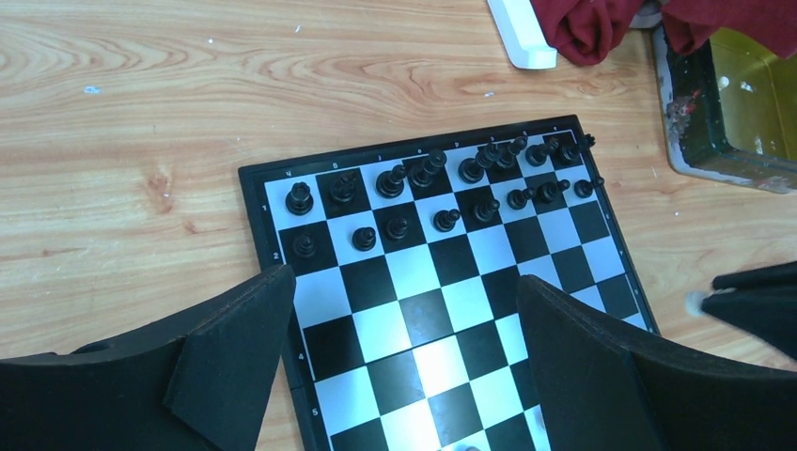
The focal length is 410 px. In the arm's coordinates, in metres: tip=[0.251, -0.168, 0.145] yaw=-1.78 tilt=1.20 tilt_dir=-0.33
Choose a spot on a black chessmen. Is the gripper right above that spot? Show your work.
Black chessmen: at (300, 197)
Going straight down, the gripper lands at: (352, 312)
Offset right in the picture ≈ -0.039 m
Offset up in the picture ≈ 0.063 m
Picture right, in the arm's axes = (cos(yaw), sin(yaw)) = (cos(-1.78), sin(-1.78)) = (-0.208, -0.978)
Picture up, in the arm's axes = (-sin(yaw), cos(yaw)) = (0.978, -0.208)
Move = offset right × picture right + offset up × picture up = -0.039 × (-0.208, -0.978) + 0.063 × (0.978, -0.208) = (0.070, 0.025) m
Goal = tip + move = (0.251, -0.168) + (0.070, 0.025) = (0.321, -0.143) m
Length of the move = √(0.070² + 0.025²) = 0.074 m
Lined up (within 0.02 m)? 0.074 ≥ 0.02, so no
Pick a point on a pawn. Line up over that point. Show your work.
Pawn: at (446, 216)
Going straight down, the gripper lands at: (352, 312)
Offset right in the picture ≈ 0.057 m
Offset up in the picture ≈ 0.064 m
Picture right, in the arm's axes = (cos(yaw), sin(yaw)) = (cos(-1.78), sin(-1.78)) = (-0.208, -0.978)
Picture up, in the arm's axes = (-sin(yaw), cos(yaw)) = (0.978, -0.208)
Move = offset right × picture right + offset up × picture up = 0.057 × (-0.208, -0.978) + 0.064 × (0.978, -0.208) = (0.051, -0.069) m
Goal = tip + move = (0.251, -0.168) + (0.051, -0.069) = (0.302, -0.237) m
Length of the move = √(0.051² + (-0.069)²) = 0.086 m
Already lined up (within 0.02 m)? 0.086 ≥ 0.02, so no
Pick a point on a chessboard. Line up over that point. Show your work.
Chessboard: at (411, 223)
Going straight down, the gripper lands at: (352, 312)
Offset right in the picture ≈ 0.037 m
Offset up in the picture ≈ 0.062 m
Picture right, in the arm's axes = (cos(yaw), sin(yaw)) = (cos(-1.78), sin(-1.78)) = (-0.208, -0.978)
Picture up, in the arm's axes = (-sin(yaw), cos(yaw)) = (0.978, -0.208)
Move = offset right × picture right + offset up × picture up = 0.037 × (-0.208, -0.978) + 0.062 × (0.978, -0.208) = (0.053, -0.049) m
Goal = tip + move = (0.251, -0.168) + (0.053, -0.049) = (0.304, -0.217) m
Length of the move = √(0.053² + (-0.049)²) = 0.072 m
Already lined up (within 0.02 m)? 0.072 ≥ 0.02, so no
